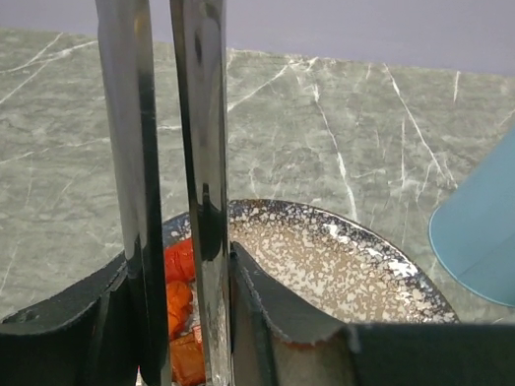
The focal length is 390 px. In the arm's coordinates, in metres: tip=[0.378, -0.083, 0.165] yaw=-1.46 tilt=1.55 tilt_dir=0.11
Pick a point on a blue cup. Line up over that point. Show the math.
Blue cup: at (475, 226)
Where the gripper would land: (183, 348)
Error right in the picture ≈ 0.212 m
Error up in the picture ≈ 0.084 m
Picture right, in the arm's axes = (cos(yaw), sin(yaw)) = (cos(-1.46), sin(-1.46)) = (0.111, -0.994)
Picture up, in the arm's axes = (-sin(yaw), cos(yaw)) = (0.994, 0.111)
Move = error right * picture right + error up * picture up = 0.212 * (0.111, -0.994) + 0.084 * (0.994, 0.111) = (0.107, -0.201) m
Goal = tip + move = (0.378, -0.083) + (0.107, -0.201) = (0.485, -0.284) m
Length of the move = sqrt(0.107^2 + (-0.201)^2) = 0.228 m
Already lined up (within 0.02 m)? 0.228 >= 0.02, so no
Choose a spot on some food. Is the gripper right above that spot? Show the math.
Food: at (179, 254)
Where the gripper would land: (183, 348)
Error right in the picture ≈ -0.006 m
Error up in the picture ≈ 0.063 m
Picture right, in the arm's axes = (cos(yaw), sin(yaw)) = (cos(-1.46), sin(-1.46)) = (0.111, -0.994)
Picture up, in the arm's axes = (-sin(yaw), cos(yaw)) = (0.994, 0.111)
Move = error right * picture right + error up * picture up = -0.006 * (0.111, -0.994) + 0.063 * (0.994, 0.111) = (0.062, 0.013) m
Goal = tip + move = (0.378, -0.083) + (0.062, 0.013) = (0.440, -0.070) m
Length of the move = sqrt(0.062^2 + 0.013^2) = 0.063 m
Lined up (within 0.02 m)? 0.063 >= 0.02, so no
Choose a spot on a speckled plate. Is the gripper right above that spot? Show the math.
Speckled plate: at (348, 271)
Where the gripper would land: (183, 348)
Error right in the picture ≈ 0.126 m
Error up in the picture ≈ 0.067 m
Picture right, in the arm's axes = (cos(yaw), sin(yaw)) = (cos(-1.46), sin(-1.46)) = (0.111, -0.994)
Picture up, in the arm's axes = (-sin(yaw), cos(yaw)) = (0.994, 0.111)
Move = error right * picture right + error up * picture up = 0.126 * (0.111, -0.994) + 0.067 * (0.994, 0.111) = (0.081, -0.118) m
Goal = tip + move = (0.378, -0.083) + (0.081, -0.118) = (0.459, -0.201) m
Length of the move = sqrt(0.081^2 + (-0.118)^2) = 0.143 m
Lined up (within 0.02 m)? 0.143 >= 0.02, so no
